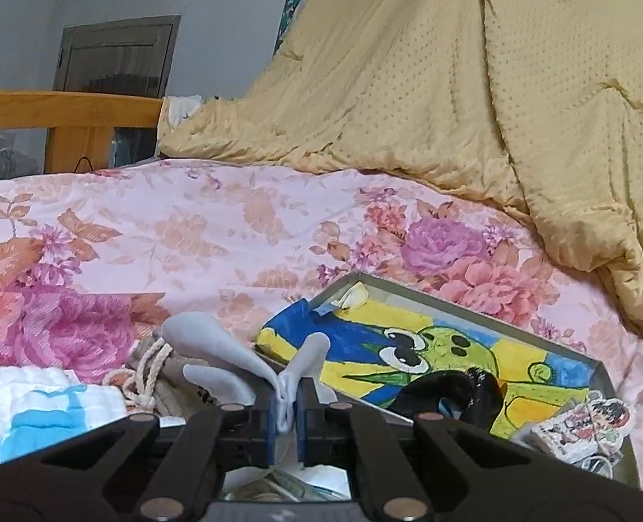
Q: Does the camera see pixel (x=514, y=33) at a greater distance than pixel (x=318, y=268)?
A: Yes
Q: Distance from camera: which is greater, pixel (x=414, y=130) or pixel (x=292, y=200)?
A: Pixel (x=414, y=130)
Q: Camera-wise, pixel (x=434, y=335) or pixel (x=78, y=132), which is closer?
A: Pixel (x=434, y=335)
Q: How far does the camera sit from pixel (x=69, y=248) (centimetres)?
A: 31.7 centimetres
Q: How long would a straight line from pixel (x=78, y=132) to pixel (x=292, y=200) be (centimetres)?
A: 36.0 centimetres
